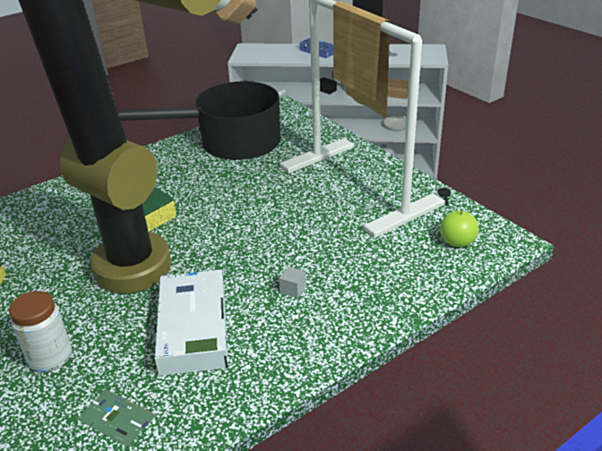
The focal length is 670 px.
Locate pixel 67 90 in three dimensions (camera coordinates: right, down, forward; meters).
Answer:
(-0.295, -0.170, 0.841)

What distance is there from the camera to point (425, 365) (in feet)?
6.681

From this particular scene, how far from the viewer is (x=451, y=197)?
1.209 metres

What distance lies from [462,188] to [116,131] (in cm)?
211.2

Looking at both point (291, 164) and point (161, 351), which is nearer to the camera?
point (161, 351)

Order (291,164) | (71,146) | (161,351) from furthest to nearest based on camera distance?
1. (291,164)
2. (71,146)
3. (161,351)

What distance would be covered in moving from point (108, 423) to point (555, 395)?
4.873ft

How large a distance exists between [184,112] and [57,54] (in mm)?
509

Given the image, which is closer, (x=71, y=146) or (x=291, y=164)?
(x=71, y=146)

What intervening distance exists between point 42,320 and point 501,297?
5.695ft

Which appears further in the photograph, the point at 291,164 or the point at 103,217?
the point at 291,164

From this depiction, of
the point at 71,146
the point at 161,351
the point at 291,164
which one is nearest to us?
the point at 161,351

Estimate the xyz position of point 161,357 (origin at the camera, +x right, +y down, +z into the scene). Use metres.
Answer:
(-0.183, 0.173, 0.874)

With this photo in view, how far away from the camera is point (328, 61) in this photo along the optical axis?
219.2 centimetres

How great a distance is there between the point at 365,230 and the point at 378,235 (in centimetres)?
2.6

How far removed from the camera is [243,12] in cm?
99.9

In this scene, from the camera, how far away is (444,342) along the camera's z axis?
2.110 meters

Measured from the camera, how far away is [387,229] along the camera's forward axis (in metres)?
1.127

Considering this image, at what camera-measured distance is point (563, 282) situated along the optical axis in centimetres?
231.6

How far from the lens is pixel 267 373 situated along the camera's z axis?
0.892 m

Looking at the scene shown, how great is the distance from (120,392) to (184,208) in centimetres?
42.2

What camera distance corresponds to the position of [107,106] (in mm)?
880

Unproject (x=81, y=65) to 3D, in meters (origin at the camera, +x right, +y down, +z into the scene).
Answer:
(-0.273, -0.198, 0.826)
